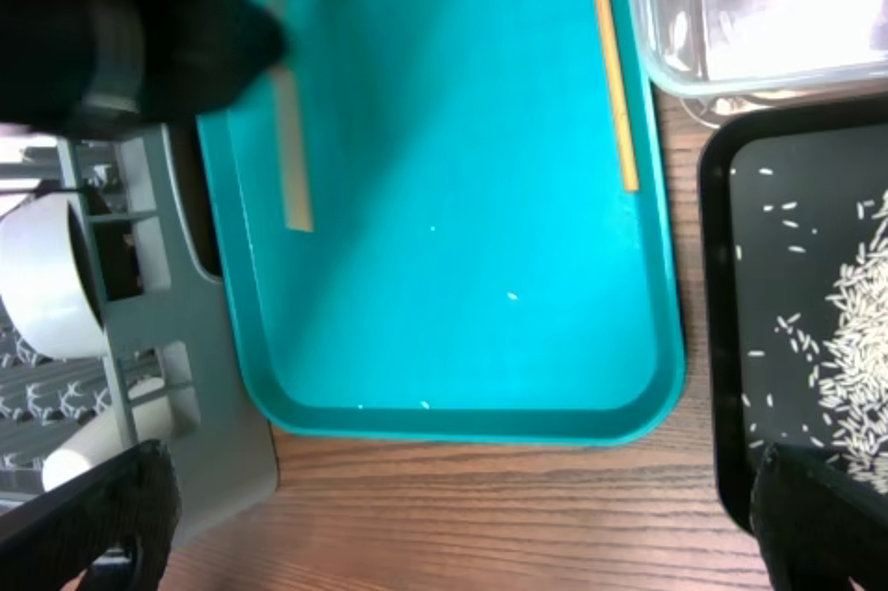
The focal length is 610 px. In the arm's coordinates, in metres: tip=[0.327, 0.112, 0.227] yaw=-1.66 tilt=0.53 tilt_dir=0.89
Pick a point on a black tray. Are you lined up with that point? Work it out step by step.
Black tray: pixel (833, 170)
Where the gripper would land: (662, 269)
Error right in the image ~ 0.069 m
Error up in the image ~ 0.048 m
Image right, in the arm's axes = (cos(yaw), sin(yaw)) = (cos(-1.66), sin(-1.66)) = (-0.089, -0.996)
Image up, in the arm's axes = (-sin(yaw), cos(yaw)) = (0.996, -0.089)
Move = error right * image right + error up * image up = 0.069 * (-0.089, -0.996) + 0.048 * (0.996, -0.089) = (0.042, -0.073) m
Target = tip + move = (0.327, 0.112) + (0.042, -0.073) = (0.369, 0.039) m
Distance to move = sqrt(0.042**2 + (-0.073)**2) = 0.084 m
Lined up (within 0.02 m)? 0.084 >= 0.02, so no
